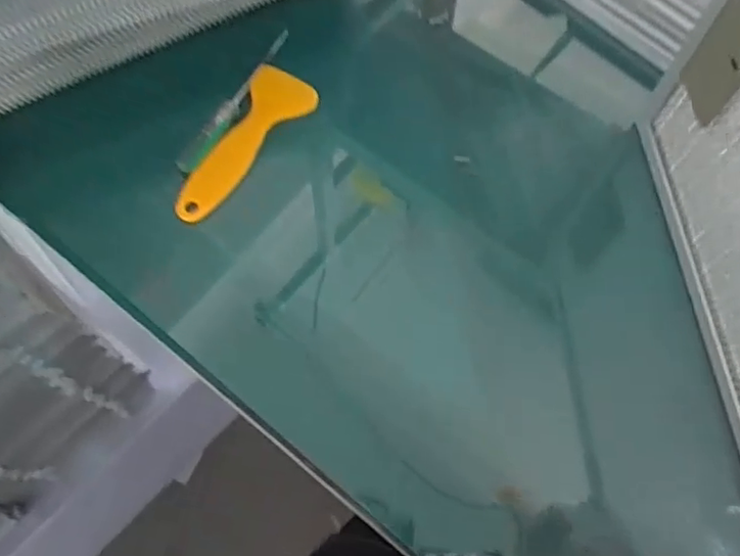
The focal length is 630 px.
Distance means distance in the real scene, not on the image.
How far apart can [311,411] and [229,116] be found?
1.234 m

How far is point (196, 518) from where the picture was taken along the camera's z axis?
125.4 centimetres

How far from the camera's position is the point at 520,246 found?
1.471 meters

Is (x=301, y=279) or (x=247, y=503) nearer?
(x=247, y=503)

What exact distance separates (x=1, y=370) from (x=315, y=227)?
0.963 metres

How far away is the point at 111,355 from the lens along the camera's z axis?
2.185 feet

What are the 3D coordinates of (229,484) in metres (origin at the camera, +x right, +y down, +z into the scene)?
(-0.283, 0.417, 1.269)

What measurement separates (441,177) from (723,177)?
1.078 m

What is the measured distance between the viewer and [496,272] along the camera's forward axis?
4.970 ft

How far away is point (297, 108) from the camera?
0.420 m

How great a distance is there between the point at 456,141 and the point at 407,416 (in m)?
0.730

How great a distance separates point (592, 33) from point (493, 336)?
1163 mm

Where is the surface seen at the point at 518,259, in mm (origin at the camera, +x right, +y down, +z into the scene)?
(350, -44, 1481)

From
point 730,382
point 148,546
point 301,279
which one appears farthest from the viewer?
point 301,279

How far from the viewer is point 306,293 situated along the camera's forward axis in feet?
4.949

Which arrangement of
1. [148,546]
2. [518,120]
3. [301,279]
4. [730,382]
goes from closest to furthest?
[730,382]
[148,546]
[518,120]
[301,279]

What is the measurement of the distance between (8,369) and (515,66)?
105.8 centimetres

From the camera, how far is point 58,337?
0.565 m

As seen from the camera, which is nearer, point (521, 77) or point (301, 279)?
point (521, 77)

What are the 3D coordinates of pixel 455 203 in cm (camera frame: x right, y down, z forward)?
(19.7, -17.1, 145.1)

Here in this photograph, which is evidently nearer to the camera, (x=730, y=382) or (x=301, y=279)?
(x=730, y=382)

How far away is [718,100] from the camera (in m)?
0.343

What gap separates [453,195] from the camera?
4.738 feet
